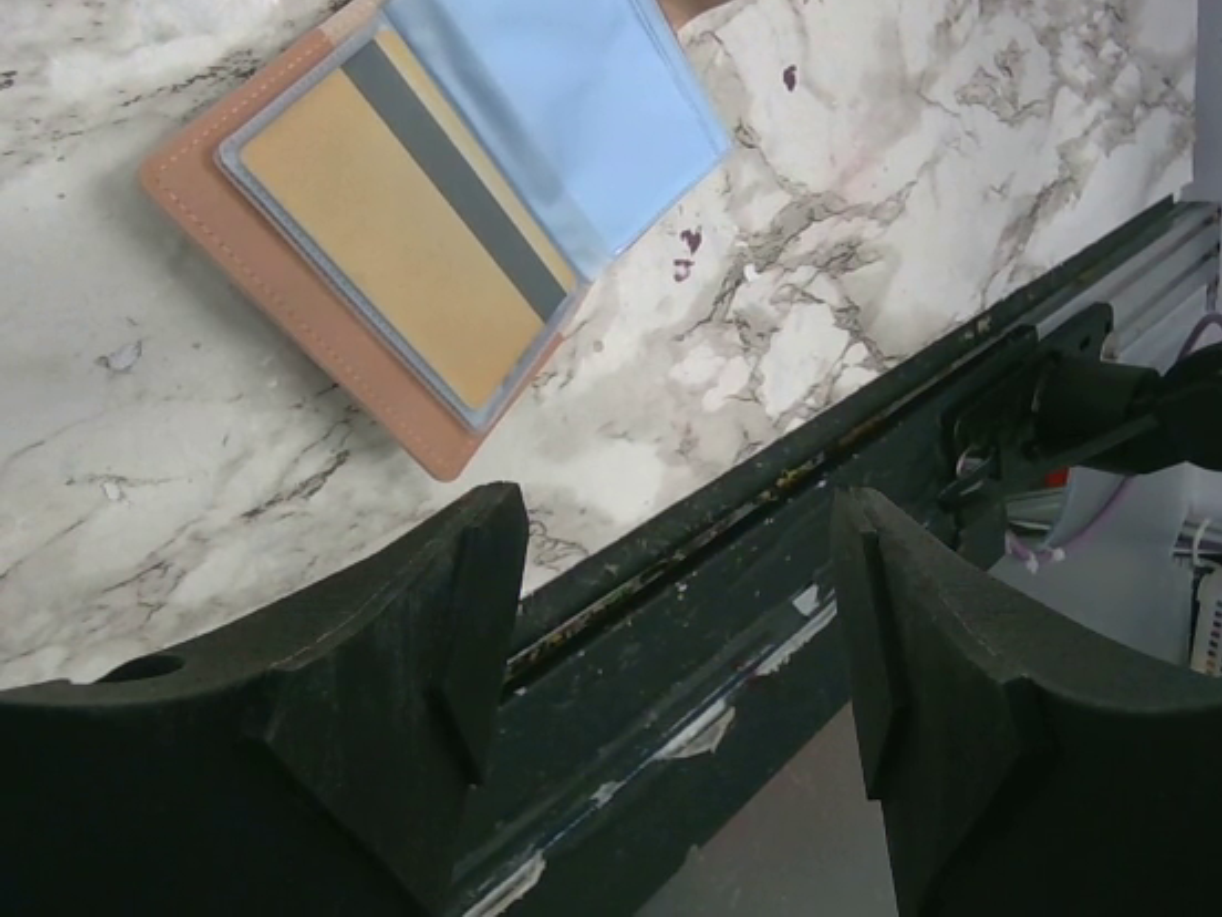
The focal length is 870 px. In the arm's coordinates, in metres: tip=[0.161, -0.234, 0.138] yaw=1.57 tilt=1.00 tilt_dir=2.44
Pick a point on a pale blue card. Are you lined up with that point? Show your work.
Pale blue card: pixel (539, 25)
Going straight down, the gripper lands at: (407, 420)
Gap right in the picture: about 0.048 m
Gap up in the picture: about 0.103 m
Picture right, in the arm's axes = (cos(yaw), sin(yaw)) = (cos(1.57), sin(1.57)) = (0.001, 1.000)
Picture up, in the arm's axes = (-sin(yaw), cos(yaw)) = (-1.000, 0.001)
Move = gap right * picture right + gap up * picture up = 0.048 * (0.001, 1.000) + 0.103 * (-1.000, 0.001) = (-0.103, 0.048) m
Target = tip + move = (0.161, -0.234) + (-0.103, 0.048) = (0.058, -0.186) m
Length of the move = sqrt((-0.103)^2 + 0.048^2) = 0.114 m
Lined up (within 0.02 m)? 0.114 >= 0.02, so no
